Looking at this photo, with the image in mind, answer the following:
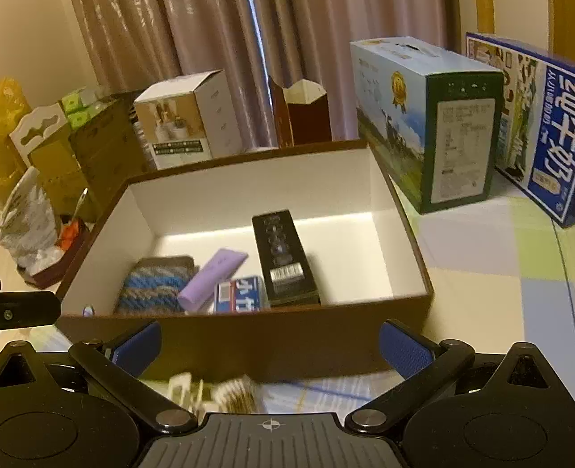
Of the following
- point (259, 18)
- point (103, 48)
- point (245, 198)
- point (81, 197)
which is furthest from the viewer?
point (103, 48)

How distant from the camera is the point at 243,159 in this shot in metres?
0.422

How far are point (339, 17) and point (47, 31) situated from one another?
1545 millimetres

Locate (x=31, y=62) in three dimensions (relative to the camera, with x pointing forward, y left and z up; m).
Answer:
(1.201, 1.336, 0.925)

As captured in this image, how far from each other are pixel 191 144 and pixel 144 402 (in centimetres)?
55.9

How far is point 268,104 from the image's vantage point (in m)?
1.433

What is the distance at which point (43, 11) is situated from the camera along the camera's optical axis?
1148 millimetres

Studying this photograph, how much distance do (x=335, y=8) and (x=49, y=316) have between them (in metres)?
1.372

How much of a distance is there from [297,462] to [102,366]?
5.6cm

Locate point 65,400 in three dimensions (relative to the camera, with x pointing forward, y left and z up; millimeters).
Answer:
(52, 46, -35)

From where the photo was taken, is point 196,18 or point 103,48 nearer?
point 196,18

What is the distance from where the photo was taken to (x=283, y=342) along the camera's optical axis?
0.832ft

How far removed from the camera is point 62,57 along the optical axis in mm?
1383

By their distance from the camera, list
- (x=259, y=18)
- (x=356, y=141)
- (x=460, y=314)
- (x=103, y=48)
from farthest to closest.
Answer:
(x=103, y=48) → (x=259, y=18) → (x=356, y=141) → (x=460, y=314)

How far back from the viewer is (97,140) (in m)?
1.084

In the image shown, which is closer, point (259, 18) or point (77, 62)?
point (259, 18)

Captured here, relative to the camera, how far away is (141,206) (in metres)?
0.466

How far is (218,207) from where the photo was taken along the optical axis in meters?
0.469

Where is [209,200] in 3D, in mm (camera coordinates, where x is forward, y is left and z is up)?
(461, 109, 48)

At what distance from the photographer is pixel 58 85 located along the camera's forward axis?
1.411 metres

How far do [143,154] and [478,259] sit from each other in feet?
4.647

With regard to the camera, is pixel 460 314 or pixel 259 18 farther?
pixel 259 18

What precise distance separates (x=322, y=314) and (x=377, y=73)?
0.397 meters
